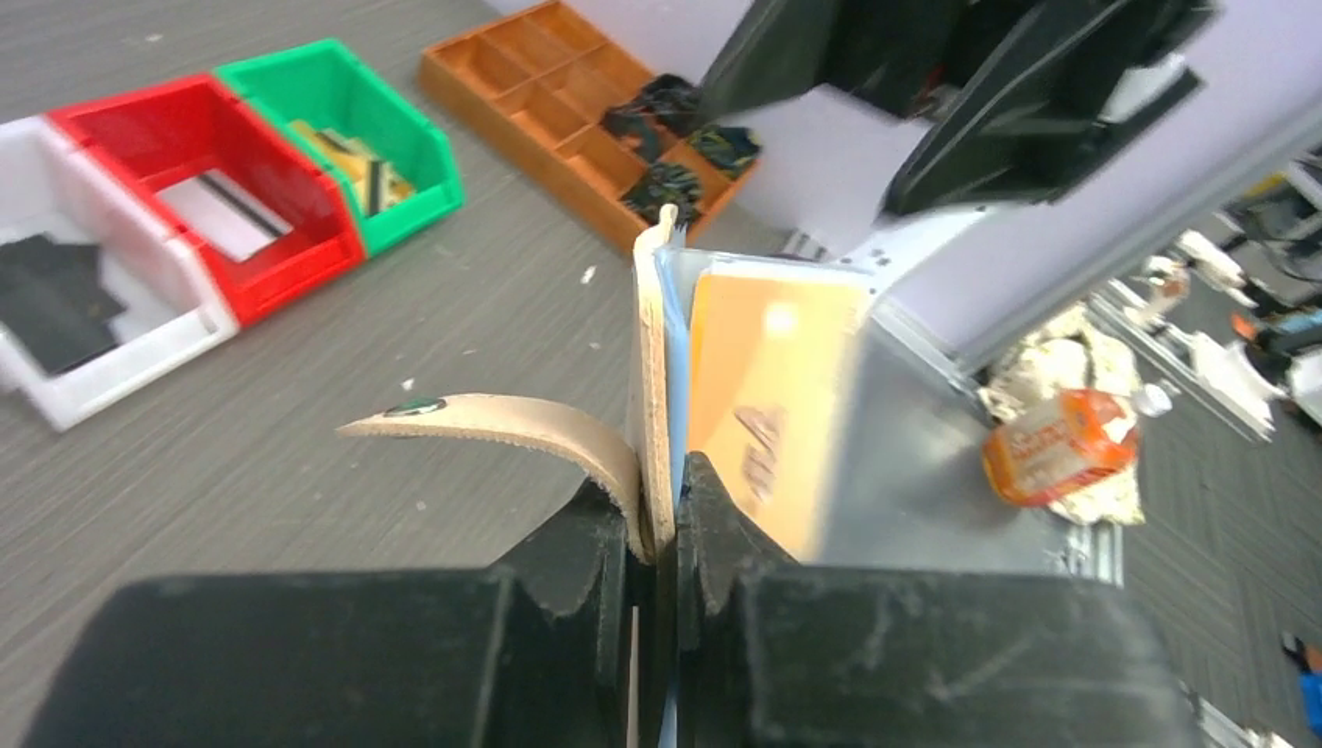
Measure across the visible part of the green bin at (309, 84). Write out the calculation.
Actual span ≈ 18.8 cm
Edges: (284, 50), (430, 223)
Span in the image = √((430 - 284)² + (223 - 50)²) = 226 px
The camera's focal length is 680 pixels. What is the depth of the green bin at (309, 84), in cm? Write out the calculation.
Depth = focal length · actual span / span in the image = 680 · 18.8 / 226 = 56.6 cm
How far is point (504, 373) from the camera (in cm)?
60.3
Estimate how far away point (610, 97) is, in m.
0.833
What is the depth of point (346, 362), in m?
0.540
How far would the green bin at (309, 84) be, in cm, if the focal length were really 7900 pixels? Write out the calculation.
Depth = focal length · actual span / span in the image = 7900 · 18.8 / 226 = 657.2 cm
